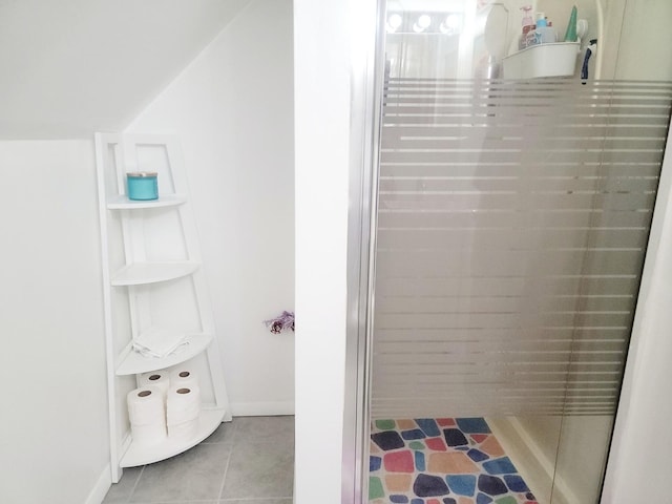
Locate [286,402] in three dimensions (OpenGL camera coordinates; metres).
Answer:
(-0.25, -0.76, -2.25)

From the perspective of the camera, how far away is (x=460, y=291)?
1.22m

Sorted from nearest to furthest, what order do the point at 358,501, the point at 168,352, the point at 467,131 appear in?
1. the point at 467,131
2. the point at 358,501
3. the point at 168,352

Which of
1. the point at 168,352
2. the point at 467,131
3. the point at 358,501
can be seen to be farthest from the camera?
the point at 168,352

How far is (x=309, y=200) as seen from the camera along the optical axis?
112cm

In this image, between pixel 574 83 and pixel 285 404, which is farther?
pixel 285 404

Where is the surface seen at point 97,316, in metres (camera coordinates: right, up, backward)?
(-0.91, -0.24, -1.70)

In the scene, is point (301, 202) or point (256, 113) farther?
point (256, 113)

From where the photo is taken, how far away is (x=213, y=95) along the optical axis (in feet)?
6.30

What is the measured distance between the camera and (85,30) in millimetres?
1076

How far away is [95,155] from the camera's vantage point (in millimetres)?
1690

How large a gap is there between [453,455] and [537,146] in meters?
0.93

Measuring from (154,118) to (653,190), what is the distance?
6.01 ft

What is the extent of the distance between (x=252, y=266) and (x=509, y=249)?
1241mm

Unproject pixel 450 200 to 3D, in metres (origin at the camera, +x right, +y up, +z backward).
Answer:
(0.29, 0.13, -1.15)

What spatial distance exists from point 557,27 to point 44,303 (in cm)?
162

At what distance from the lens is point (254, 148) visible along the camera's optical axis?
6.51 feet

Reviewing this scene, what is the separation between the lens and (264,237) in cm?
207

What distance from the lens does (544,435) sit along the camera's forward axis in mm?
1383

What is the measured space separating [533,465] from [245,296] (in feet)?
4.47

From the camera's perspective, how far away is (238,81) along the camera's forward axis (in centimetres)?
192

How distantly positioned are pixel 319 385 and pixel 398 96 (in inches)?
31.2

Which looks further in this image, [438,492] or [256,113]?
[256,113]
